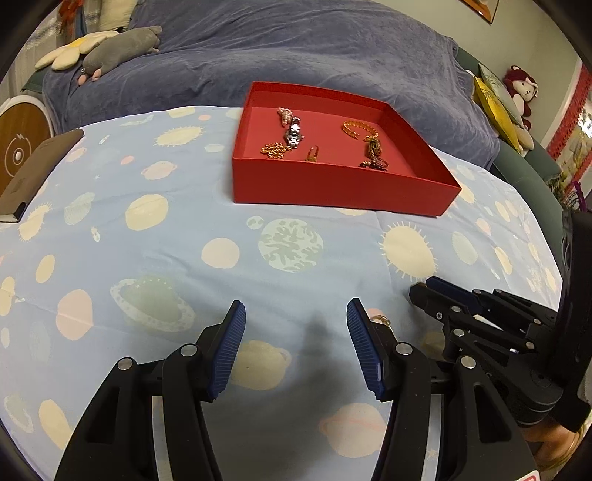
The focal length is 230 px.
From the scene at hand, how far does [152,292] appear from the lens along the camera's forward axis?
0.139 m

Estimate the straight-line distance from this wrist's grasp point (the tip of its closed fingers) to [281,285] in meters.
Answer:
0.035

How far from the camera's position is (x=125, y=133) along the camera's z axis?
0.244 m

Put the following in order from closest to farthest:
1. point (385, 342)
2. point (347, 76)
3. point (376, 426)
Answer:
point (385, 342) → point (376, 426) → point (347, 76)

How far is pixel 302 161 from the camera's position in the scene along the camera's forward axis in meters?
0.169

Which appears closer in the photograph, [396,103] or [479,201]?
[479,201]

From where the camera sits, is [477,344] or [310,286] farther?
[310,286]

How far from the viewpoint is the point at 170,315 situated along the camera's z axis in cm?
13.4

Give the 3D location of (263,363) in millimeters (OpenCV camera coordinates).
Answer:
(-21, 71, 129)

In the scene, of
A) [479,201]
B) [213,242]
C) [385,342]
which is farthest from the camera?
[479,201]

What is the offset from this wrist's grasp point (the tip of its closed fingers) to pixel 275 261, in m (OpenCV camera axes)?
(-0.016, -0.025, 0.042)

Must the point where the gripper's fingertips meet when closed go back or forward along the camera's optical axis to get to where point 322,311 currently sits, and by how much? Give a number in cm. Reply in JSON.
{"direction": "forward", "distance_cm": 2.6}

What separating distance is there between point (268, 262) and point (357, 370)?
0.334ft

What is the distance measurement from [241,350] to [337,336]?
0.213 feet

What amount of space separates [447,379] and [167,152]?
0.316m

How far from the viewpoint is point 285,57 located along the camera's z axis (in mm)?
617

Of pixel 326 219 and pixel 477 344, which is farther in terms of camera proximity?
pixel 326 219

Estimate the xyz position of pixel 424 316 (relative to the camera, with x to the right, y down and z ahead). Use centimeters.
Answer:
(10.8, 5.7, 16.7)

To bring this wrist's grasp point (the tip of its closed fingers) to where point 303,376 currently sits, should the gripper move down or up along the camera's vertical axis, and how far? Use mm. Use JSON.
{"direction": "down", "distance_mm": 45}

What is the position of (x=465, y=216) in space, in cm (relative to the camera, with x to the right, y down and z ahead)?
(24.4, -4.7, 26.5)

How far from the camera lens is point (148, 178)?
0.199 metres

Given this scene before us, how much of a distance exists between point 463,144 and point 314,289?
1.075 metres

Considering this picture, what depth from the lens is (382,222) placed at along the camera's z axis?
0.718 feet

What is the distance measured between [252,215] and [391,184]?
129 millimetres

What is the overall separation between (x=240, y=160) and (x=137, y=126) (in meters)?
0.259

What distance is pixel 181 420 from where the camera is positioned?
0.043 metres

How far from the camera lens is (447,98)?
0.788 m
